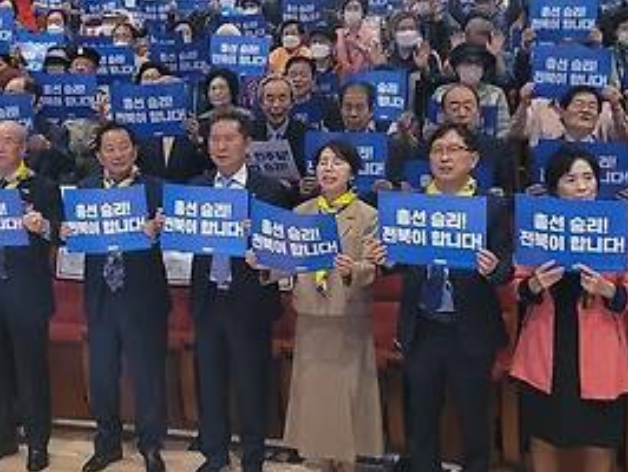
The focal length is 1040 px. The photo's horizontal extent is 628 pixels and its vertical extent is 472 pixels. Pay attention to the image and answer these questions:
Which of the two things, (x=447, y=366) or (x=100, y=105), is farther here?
(x=100, y=105)

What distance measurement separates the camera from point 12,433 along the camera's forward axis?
3.91 m

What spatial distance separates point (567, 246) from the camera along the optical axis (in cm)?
291

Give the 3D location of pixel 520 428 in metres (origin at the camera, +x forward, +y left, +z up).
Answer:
(3.52, -0.68, -0.63)

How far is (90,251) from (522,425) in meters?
1.51

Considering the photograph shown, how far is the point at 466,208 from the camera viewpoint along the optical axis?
118 inches

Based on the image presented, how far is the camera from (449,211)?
301 cm

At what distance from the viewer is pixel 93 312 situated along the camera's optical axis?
365 centimetres

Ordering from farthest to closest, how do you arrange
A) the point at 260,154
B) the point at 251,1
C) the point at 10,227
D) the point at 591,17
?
1. the point at 251,1
2. the point at 591,17
3. the point at 260,154
4. the point at 10,227

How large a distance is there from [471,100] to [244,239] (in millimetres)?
1108

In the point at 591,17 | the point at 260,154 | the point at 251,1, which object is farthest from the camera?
the point at 251,1

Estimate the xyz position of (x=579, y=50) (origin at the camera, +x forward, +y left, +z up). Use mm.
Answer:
(4621, -1169, 823)

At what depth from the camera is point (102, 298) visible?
11.9 feet

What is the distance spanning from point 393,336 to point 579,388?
896 mm

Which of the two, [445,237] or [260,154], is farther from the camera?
[260,154]

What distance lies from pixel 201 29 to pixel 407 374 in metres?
4.30

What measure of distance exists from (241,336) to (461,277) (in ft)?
2.63

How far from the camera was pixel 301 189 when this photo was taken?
3729 mm

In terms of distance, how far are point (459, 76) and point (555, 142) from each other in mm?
758

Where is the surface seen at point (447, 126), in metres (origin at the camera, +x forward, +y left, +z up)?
(3.15, -0.40, 0.33)

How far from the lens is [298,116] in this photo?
4.57m

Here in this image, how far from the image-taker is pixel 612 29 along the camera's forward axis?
592cm

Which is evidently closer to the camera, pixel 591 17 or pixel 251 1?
pixel 591 17
